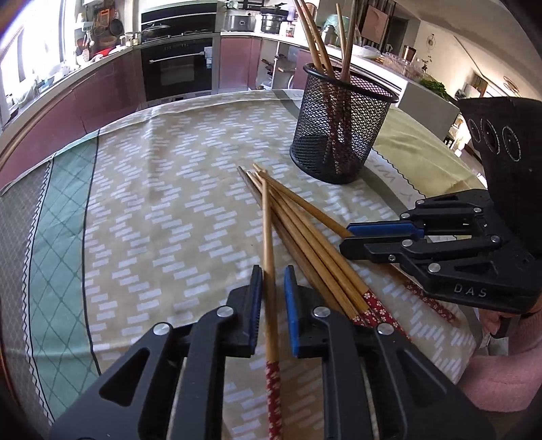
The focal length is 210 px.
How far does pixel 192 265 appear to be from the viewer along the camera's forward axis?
12.6cm

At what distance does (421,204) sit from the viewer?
13.7 centimetres

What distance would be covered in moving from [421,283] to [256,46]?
2339 millimetres

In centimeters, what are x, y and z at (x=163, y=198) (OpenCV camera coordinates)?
(-9.0, -1.7, 15.5)

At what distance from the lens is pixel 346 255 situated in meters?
0.141

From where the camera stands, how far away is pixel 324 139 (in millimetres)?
166

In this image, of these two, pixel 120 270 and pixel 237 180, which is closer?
pixel 120 270

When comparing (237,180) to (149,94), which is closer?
(237,180)

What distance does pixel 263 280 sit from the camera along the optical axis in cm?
12.2

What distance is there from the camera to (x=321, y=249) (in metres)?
0.141

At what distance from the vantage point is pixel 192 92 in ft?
6.054

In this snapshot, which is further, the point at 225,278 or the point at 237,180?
the point at 237,180

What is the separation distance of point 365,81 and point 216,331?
0.239 m

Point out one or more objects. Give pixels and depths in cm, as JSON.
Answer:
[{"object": "worktop", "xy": [169, 203], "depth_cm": 15.3}]

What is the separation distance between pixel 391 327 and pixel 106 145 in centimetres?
30.7

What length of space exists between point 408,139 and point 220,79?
223.3cm

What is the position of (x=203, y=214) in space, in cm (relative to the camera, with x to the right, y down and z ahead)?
(-5.2, -0.4, 15.2)

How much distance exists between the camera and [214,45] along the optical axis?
1482mm
